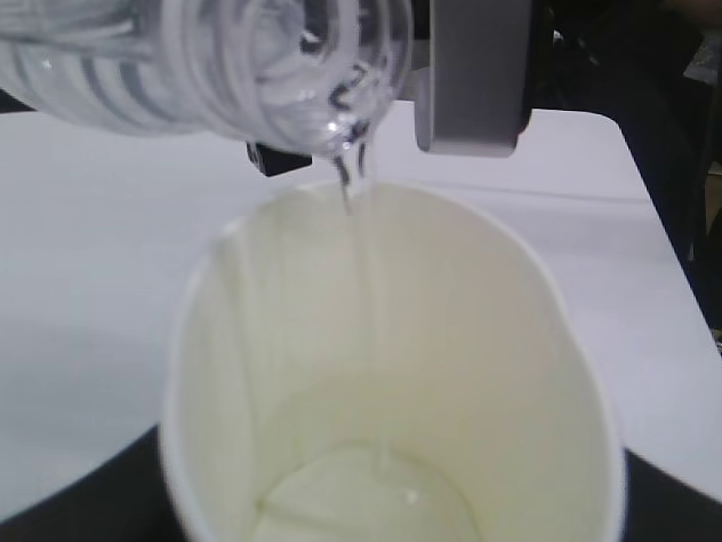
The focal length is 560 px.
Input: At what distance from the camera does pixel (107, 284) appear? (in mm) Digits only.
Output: 315
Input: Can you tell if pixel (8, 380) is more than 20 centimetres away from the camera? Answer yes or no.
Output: Yes.
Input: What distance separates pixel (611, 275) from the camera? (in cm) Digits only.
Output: 32.6
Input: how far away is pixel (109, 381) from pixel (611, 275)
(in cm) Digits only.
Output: 27.2
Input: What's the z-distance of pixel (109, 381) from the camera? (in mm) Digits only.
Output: 260
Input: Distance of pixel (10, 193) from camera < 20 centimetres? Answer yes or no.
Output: No.
